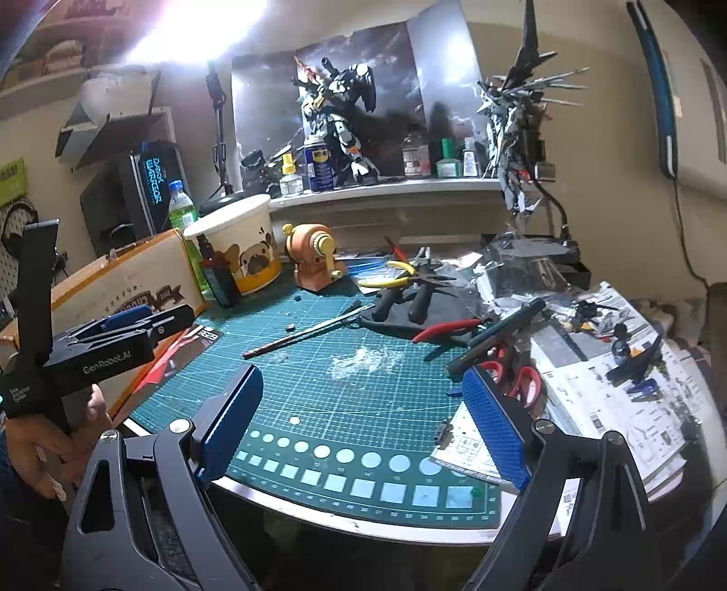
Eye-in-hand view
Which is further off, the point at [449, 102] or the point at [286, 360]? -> point at [449, 102]
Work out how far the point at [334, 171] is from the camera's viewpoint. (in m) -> 0.490
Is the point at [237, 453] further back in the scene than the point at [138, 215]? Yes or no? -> no
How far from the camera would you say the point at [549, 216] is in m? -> 0.467
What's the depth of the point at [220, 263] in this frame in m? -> 0.412
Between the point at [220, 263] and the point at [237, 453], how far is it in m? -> 0.310
